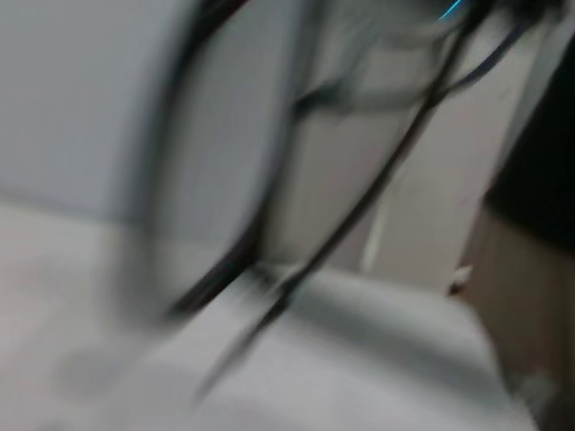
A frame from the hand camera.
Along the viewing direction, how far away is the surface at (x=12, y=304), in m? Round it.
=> 0.56 meters
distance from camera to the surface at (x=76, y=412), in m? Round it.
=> 0.46 meters
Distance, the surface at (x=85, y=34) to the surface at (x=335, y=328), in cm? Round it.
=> 31 centimeters
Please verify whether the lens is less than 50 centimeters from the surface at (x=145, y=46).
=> no
